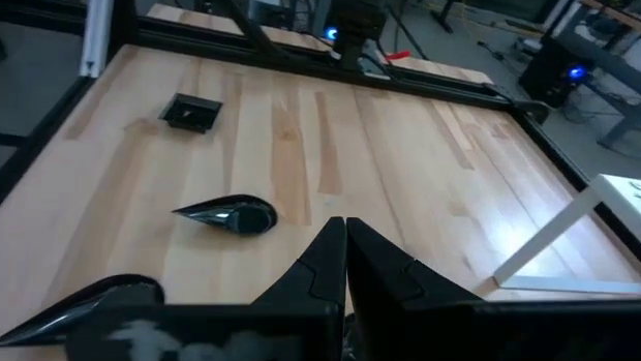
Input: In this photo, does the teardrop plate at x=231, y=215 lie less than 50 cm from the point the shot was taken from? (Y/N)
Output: Y
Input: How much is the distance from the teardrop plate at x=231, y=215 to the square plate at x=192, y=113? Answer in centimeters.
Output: about 17.2 cm
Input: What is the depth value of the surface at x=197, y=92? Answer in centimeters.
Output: about 47.2 cm
